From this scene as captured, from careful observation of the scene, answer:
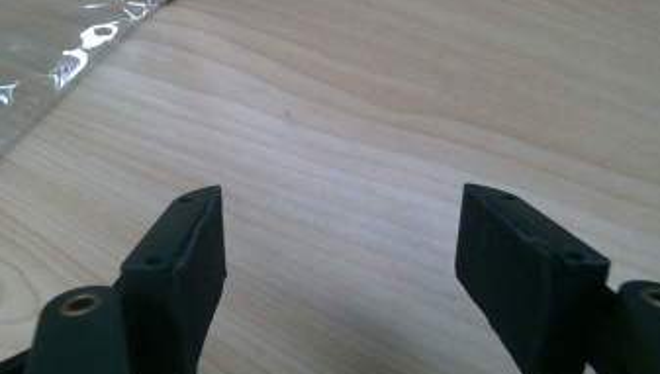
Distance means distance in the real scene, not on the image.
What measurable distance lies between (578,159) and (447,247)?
66 millimetres

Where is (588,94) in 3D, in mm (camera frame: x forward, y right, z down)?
(183, 107, -38)

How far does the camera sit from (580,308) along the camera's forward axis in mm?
71

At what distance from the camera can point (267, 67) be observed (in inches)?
7.16

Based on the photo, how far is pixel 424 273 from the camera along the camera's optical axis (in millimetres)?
142

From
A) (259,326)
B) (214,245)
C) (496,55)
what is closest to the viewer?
(214,245)

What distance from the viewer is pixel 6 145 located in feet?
0.514

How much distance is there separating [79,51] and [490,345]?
200mm

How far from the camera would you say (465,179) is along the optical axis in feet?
0.525

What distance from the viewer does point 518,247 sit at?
3.11 inches

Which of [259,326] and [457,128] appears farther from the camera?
[457,128]

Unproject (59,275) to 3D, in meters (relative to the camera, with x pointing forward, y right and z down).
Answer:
(0.134, -0.089, 0.029)

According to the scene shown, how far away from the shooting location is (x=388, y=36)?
0.194 meters

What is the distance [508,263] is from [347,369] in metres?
0.065

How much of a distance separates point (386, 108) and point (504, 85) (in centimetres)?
5.2

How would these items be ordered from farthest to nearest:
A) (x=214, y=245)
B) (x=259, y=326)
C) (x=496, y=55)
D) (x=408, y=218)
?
(x=496, y=55) > (x=408, y=218) > (x=259, y=326) > (x=214, y=245)

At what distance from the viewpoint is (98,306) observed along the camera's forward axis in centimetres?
6.2

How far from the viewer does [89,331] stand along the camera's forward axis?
0.187 ft

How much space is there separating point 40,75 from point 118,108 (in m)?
0.042

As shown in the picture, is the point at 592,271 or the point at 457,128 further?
the point at 457,128

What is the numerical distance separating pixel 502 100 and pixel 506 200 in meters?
0.101

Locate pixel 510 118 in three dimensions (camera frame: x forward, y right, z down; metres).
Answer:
(0.174, 0.072, -0.027)

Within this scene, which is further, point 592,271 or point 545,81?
point 545,81
